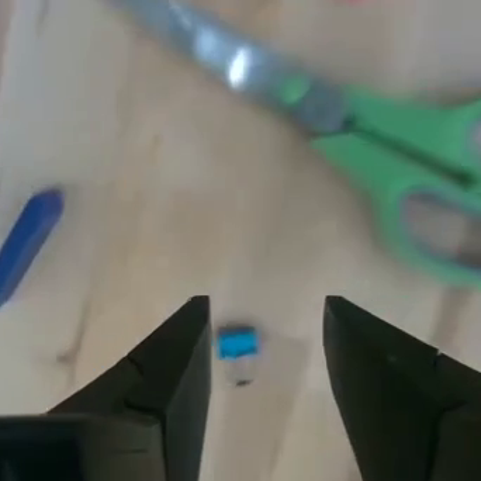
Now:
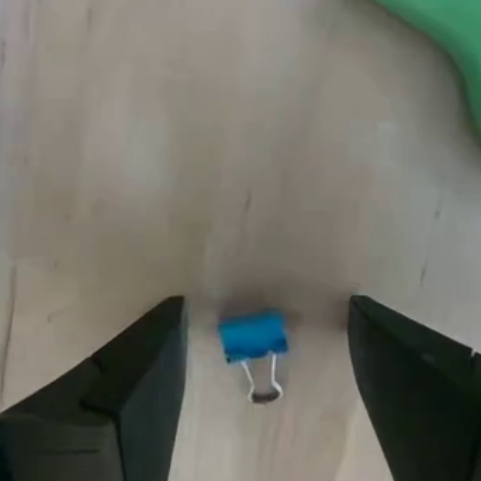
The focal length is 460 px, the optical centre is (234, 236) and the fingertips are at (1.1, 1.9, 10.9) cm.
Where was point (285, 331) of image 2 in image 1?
[257, 341]
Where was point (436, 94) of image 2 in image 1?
[353, 210]
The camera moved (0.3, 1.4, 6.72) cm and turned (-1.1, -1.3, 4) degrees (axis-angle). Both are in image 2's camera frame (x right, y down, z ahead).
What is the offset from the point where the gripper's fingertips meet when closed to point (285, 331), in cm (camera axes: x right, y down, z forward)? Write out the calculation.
Same point in image 1: (257, 341)
Lens distortion: small
Without the rotation = (257, 341) rotated by (1.1, 1.3, -4) degrees = (274, 330)
Disparity in x = 274 - 285 = -11 px
Pixels from centre = 274 - 234 = 40 px
Depth = (focal length * move right - pixels from centre * move ahead) / disparity = (460 * 0.3 - 40 * 6.72) / (-11) = (138 - 268.8) / (-11) = -130.8 / (-11) = 11.9 cm
Right of the camera = (x - centre x) * depth / focal length = (285 - 234) * 11.9 / 460 = 1.3 cm
Down from the camera = (y - centre y) * depth / focal length = (331 - 236) * 11.9 / 460 = 2.5 cm
Offset = (right, down, depth) - fingertips = (1.3, 2.5, 11.9) - (1.1, 1.9, 10.9) = (0.2, 0.6, 1.0) cm
Would the fingertips close on that exact spot? maybe
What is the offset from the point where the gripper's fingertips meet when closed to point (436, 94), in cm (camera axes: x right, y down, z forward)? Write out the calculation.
Same point in image 1: (353, 210)
Lens distortion: small
Without the rotation = (353, 210) rotated by (1.1, 1.3, -4) degrees = (362, 192)
Disparity in y = 192 - 94 = 98 px
Pixels from centre = 192 - 236 = -44 px
Depth = (focal length * move down - pixels from centre * move ahead) / disparity = (460 * 1.4 - (-44) * 6.72) / 98 = (644 - (-295.68)) / 98 = 939.68 / 98 = 9.6 cm
Right of the camera = (x - centre x) * depth / focal length = (436 - 234) * 9.6 / 460 = 4.2 cm
Down from the camera = (y - centre y) * depth / focal length = (94 - 236) * 9.6 / 460 = -3.0 cm
Offset = (right, down, depth) - fingertips = (4.2, -3.0, 9.6) - (1.1, 1.9, 10.9) = (3.1, -4.9, -1.3) cm
Would the fingertips close on that exact spot? no
